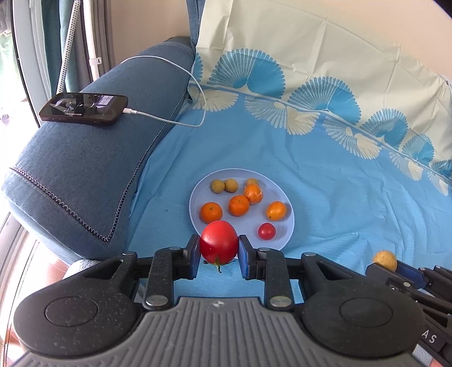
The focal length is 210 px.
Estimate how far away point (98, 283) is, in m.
0.063
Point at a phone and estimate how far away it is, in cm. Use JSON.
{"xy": [90, 108], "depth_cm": 27.0}
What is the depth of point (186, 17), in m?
0.627
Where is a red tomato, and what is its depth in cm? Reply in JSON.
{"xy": [265, 231], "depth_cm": 34.6}
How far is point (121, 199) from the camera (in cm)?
32.1
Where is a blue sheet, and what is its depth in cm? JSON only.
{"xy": [356, 207], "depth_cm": 43.9}
